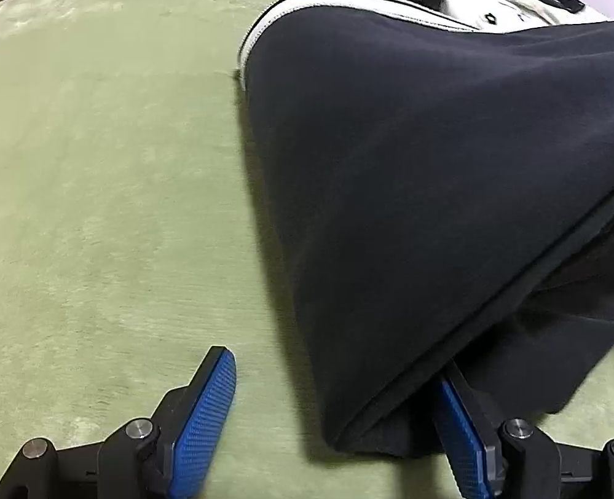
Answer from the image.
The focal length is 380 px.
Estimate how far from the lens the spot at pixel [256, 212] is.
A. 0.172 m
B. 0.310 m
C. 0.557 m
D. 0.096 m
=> A
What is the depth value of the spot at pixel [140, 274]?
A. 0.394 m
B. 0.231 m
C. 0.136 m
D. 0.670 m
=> C
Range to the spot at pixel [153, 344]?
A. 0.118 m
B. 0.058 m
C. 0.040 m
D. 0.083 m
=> A
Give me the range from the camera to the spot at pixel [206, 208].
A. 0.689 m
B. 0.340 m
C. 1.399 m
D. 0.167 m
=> D
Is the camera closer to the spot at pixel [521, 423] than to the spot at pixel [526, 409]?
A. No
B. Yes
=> B
